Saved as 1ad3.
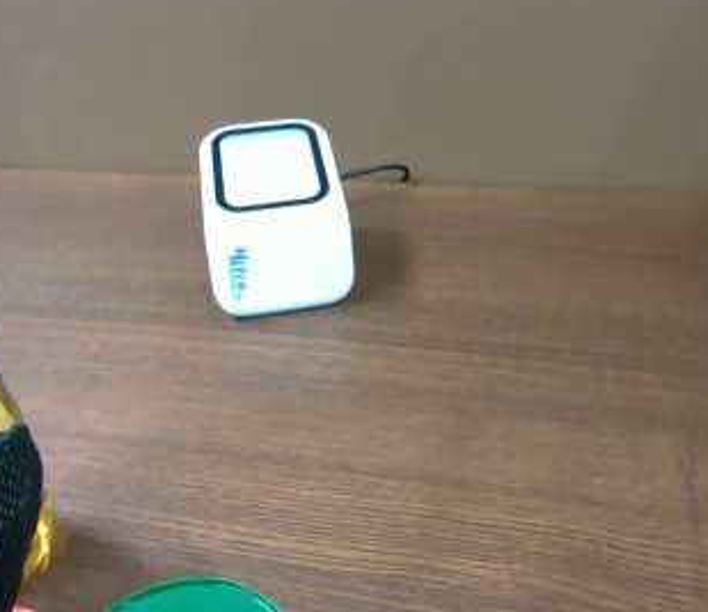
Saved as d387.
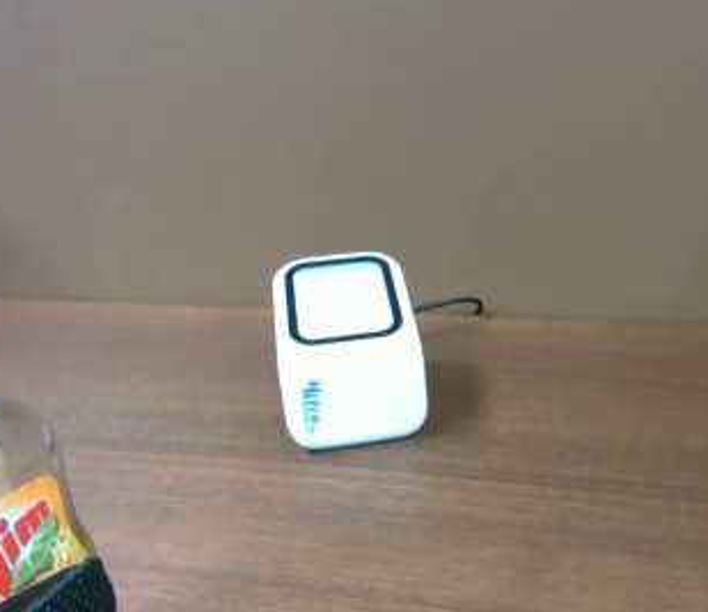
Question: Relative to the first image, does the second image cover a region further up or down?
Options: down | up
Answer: up

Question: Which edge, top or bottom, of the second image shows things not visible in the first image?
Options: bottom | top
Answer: top

